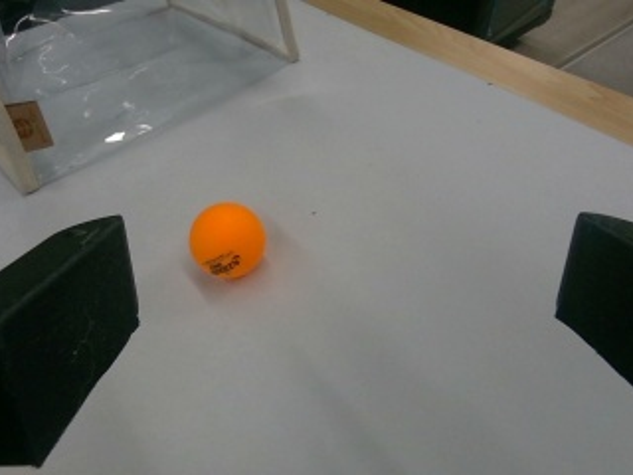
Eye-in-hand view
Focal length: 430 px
How wide does the ball at (228, 240) measure? (in metres)
Approx. 0.038 meters

Which one is closer to the lens, the ball at (228, 240) or the small tan label at (28, 125), in this image?
The ball

